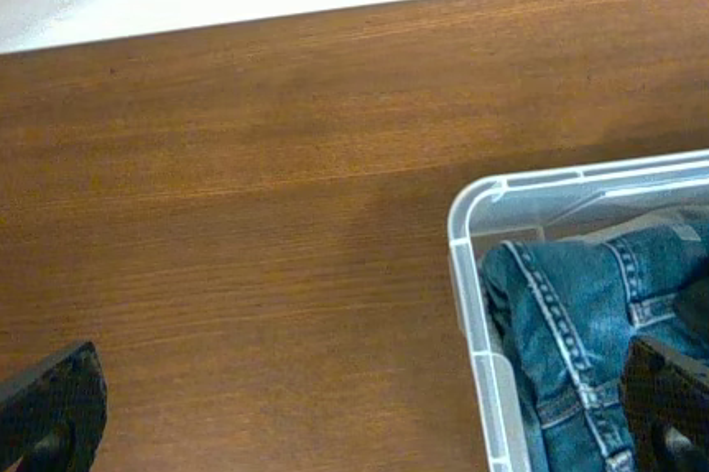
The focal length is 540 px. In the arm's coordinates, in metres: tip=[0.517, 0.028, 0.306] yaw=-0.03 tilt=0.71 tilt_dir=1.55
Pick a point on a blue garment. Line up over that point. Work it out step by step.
Blue garment: at (579, 295)
Going straight down, the gripper lands at: (363, 328)
Offset right in the picture ≈ 0.123 m
Offset up in the picture ≈ 0.022 m
Picture right, in the arm's axes = (cos(yaw), sin(yaw)) = (cos(-0.03), sin(-0.03)) = (1.000, -0.030)
Picture up, in the arm's axes = (-sin(yaw), cos(yaw)) = (0.030, 1.000)
Move = offset right * picture right + offset up * picture up = 0.123 * (1.000, -0.030) + 0.022 * (0.030, 1.000) = (0.124, 0.018) m
Goal = tip + move = (0.517, 0.028) + (0.124, 0.018) = (0.641, 0.046) m
Distance to move = sqrt(0.124^2 + 0.018^2) = 0.125 m
Lined up to begin with (within 0.02 m)? 0.125 >= 0.02, so no
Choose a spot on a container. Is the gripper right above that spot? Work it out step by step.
Container: at (553, 203)
Going straight down, the gripper lands at: (363, 328)
Offset right in the picture ≈ 0.117 m
Offset up in the picture ≈ 0.078 m
Picture right, in the arm's axes = (cos(yaw), sin(yaw)) = (cos(-0.03), sin(-0.03)) = (1.000, -0.030)
Picture up, in the arm's axes = (-sin(yaw), cos(yaw)) = (0.030, 1.000)
Move = offset right * picture right + offset up * picture up = 0.117 * (1.000, -0.030) + 0.078 * (0.030, 1.000) = (0.119, 0.074) m
Goal = tip + move = (0.517, 0.028) + (0.119, 0.074) = (0.636, 0.102) m
Distance to move = sqrt(0.119^2 + 0.074^2) = 0.140 m
Lined up (within 0.02 m)? 0.140 >= 0.02, so no
